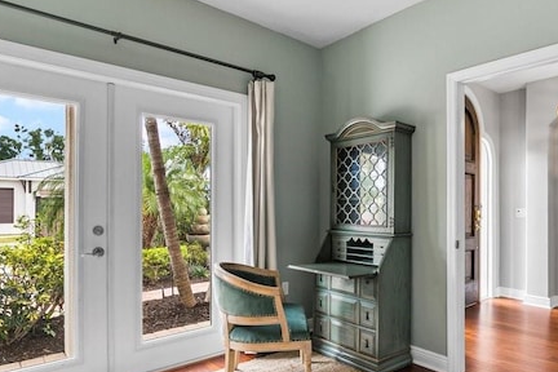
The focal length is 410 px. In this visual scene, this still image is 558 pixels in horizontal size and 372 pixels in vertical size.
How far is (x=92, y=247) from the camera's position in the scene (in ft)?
8.67

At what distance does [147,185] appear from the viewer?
2.88m

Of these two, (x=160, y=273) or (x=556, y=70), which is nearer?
(x=160, y=273)

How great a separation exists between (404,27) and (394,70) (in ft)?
1.03

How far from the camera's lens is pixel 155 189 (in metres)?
2.92

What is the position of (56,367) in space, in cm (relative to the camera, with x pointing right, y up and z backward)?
(-130, -107, -248)

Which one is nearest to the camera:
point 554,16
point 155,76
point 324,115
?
point 554,16

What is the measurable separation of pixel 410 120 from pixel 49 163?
94.5 inches

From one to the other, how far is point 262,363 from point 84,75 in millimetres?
2235

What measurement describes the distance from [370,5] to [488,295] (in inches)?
151

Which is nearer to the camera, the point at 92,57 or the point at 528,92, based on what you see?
the point at 92,57

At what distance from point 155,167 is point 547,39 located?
8.46 feet

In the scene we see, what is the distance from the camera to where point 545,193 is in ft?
14.6

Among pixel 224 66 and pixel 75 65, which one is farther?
pixel 224 66

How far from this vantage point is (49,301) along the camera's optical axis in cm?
253

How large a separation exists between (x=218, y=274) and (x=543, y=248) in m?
3.96

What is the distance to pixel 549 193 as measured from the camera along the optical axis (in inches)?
176

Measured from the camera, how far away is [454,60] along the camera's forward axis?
8.95ft

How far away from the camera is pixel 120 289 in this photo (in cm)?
274

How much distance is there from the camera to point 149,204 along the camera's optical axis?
9.44 ft

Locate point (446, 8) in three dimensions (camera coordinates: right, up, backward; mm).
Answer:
(1162, 1227, -2789)

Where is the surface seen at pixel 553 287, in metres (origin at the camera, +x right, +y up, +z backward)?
(3.13, -1.16, -4.38)

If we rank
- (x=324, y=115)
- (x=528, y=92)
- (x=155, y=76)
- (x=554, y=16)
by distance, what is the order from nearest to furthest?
1. (x=554, y=16)
2. (x=155, y=76)
3. (x=324, y=115)
4. (x=528, y=92)
